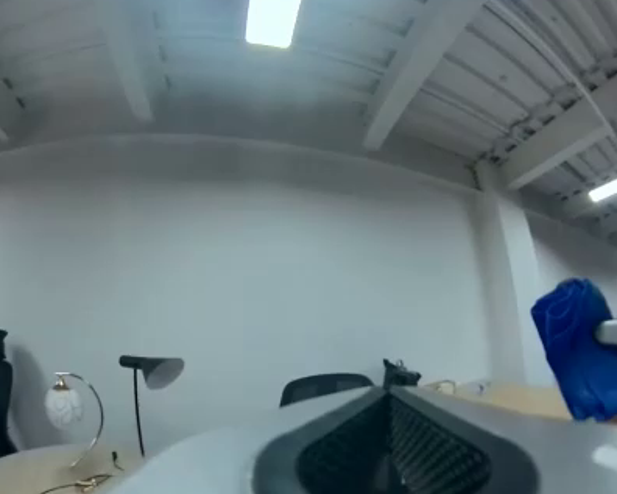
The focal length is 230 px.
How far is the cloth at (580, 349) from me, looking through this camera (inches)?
~4.7 inches.

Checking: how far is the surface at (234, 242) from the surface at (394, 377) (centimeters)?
~119.1 centimeters.

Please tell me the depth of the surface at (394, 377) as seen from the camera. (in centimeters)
~108.8 centimeters.

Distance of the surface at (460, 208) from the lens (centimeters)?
~178.3 centimeters.

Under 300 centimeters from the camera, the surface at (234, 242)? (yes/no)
Yes.

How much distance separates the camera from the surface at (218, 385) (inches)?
~44.7 inches.

